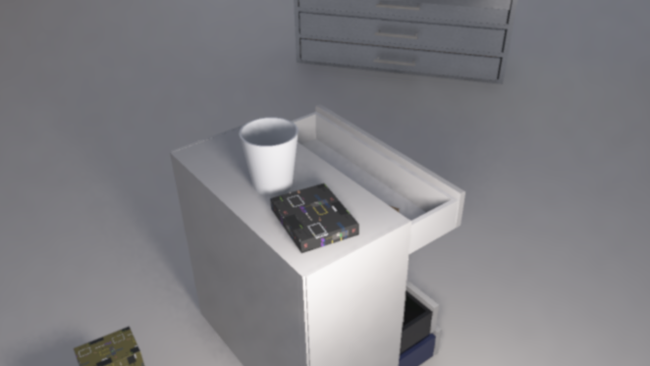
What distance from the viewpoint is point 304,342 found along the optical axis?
0.881 m

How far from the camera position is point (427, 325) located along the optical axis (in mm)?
1111

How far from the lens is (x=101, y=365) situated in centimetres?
98.5

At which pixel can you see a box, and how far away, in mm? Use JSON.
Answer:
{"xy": [314, 217], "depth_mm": 872}

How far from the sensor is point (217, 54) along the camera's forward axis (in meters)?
2.451

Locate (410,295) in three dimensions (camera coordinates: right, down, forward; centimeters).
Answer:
(16.2, 21.3, 113.3)

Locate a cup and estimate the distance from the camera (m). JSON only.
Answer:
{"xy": [270, 159], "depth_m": 0.903}

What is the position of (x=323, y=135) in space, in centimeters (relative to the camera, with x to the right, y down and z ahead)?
(-0.3, -9.5, 122.2)

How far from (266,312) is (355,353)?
160mm

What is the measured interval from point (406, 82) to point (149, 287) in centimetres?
125.2

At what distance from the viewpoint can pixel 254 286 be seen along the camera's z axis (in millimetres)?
964

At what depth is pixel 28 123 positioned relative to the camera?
2.003 meters

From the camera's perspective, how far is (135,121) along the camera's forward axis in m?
2.005

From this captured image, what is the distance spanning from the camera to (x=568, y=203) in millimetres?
1606
